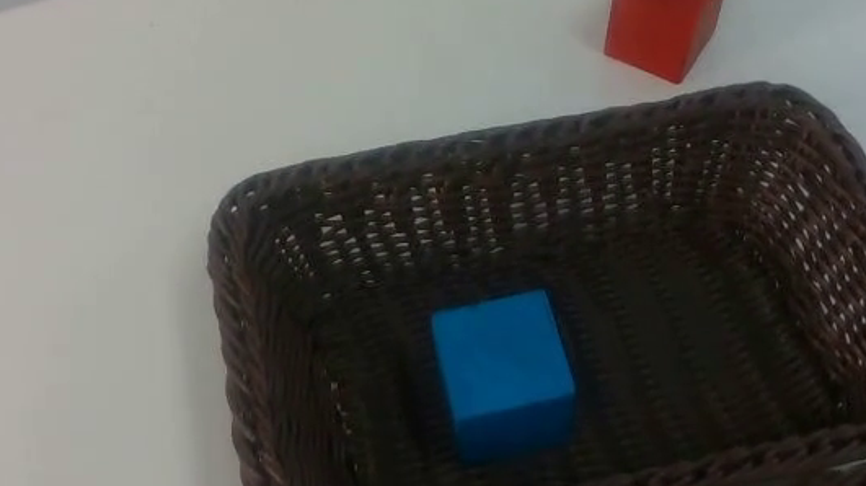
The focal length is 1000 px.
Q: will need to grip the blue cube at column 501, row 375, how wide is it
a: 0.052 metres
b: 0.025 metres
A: a
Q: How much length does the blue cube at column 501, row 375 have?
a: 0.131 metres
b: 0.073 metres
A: b
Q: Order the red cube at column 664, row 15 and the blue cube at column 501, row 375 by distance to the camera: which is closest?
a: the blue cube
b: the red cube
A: a
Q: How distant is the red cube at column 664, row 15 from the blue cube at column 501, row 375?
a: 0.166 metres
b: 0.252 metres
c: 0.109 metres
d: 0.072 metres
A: b
